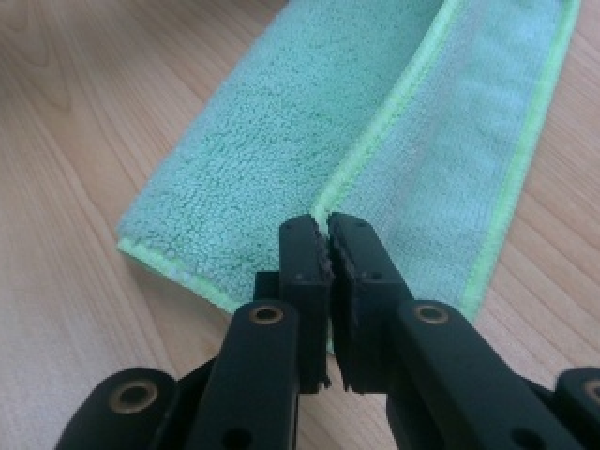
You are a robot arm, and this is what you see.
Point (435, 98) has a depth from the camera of 17 centimetres.
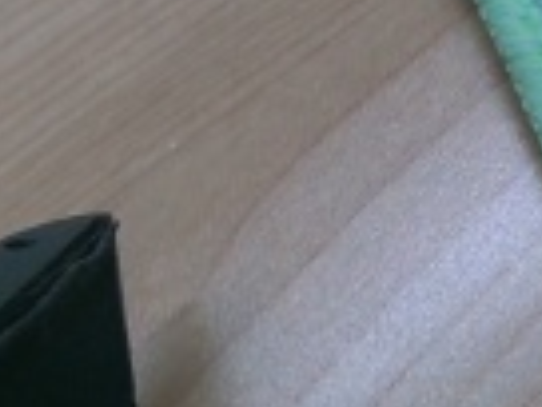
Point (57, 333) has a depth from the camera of 8 centimetres.
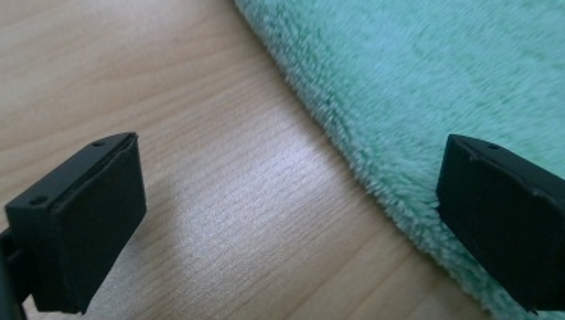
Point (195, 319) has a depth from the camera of 9 centimetres.
